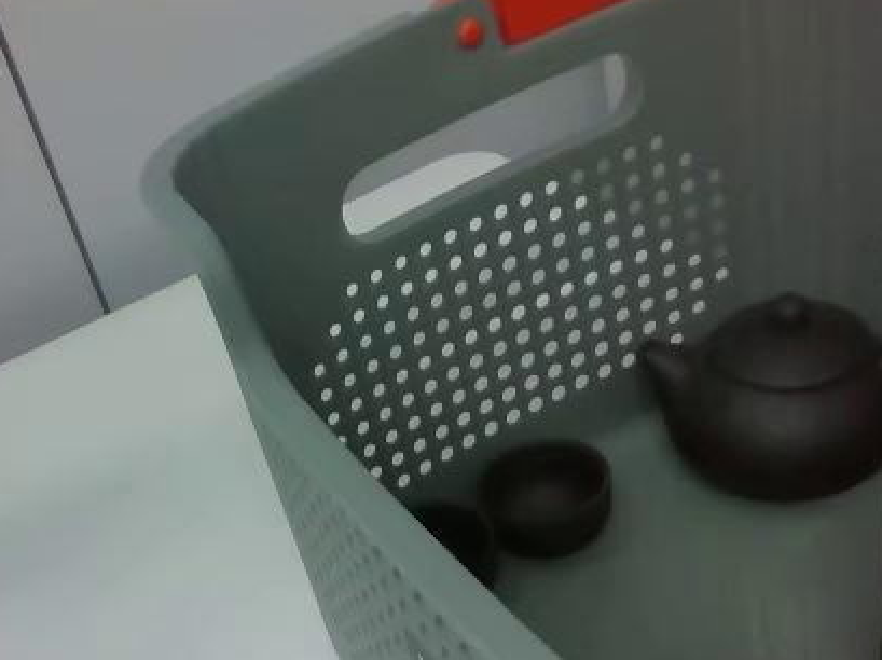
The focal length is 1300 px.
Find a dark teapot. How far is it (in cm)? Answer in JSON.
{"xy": [788, 404], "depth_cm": 45.2}
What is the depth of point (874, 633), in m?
0.420
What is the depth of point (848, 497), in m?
0.467
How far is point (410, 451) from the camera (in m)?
0.480
